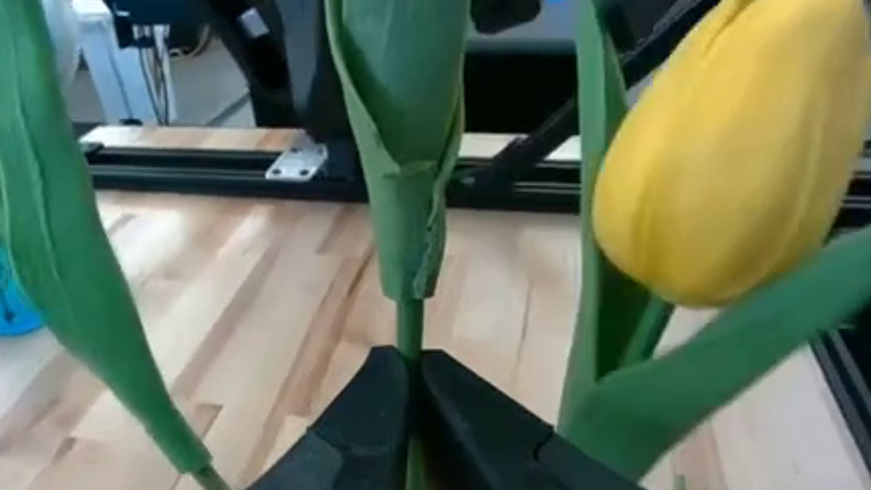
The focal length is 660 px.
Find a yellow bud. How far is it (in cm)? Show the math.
Pixel: (724, 174)
Endpoints: (656, 78), (843, 191)
Size in pixels = √((843 − 656)² + (191 − 78)²) = 218 px
True size ≈ 2.8 cm
Distance from the camera = focal length × true size ÷ size in pixels = 660 × 2.8 ÷ 218 = 8.5 cm
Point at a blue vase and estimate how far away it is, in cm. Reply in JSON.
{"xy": [9, 313], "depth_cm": 49.5}
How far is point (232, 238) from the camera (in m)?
0.598
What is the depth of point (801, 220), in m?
0.086
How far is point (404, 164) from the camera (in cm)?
9.6
